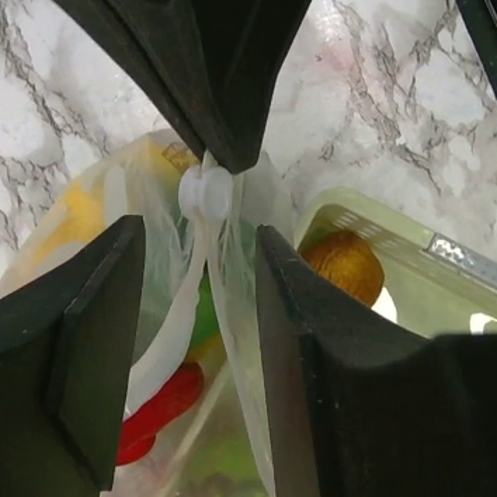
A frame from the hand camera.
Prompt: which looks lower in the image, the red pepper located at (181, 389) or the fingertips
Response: The red pepper located at (181, 389).

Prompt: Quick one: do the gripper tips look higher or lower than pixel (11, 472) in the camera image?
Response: Higher.

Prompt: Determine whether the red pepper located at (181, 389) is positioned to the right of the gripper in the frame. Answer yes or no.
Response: No.

